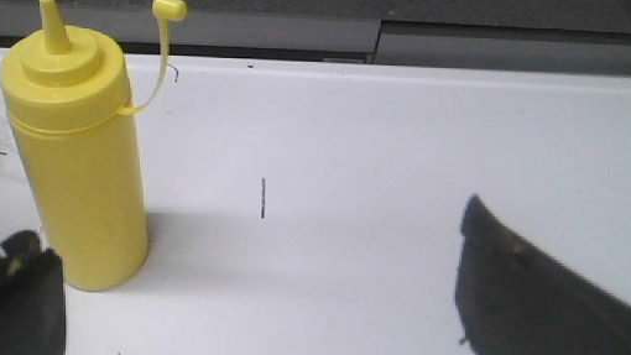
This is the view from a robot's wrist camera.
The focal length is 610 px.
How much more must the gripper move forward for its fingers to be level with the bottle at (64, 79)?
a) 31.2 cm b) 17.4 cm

b

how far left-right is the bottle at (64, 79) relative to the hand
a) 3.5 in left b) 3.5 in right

a

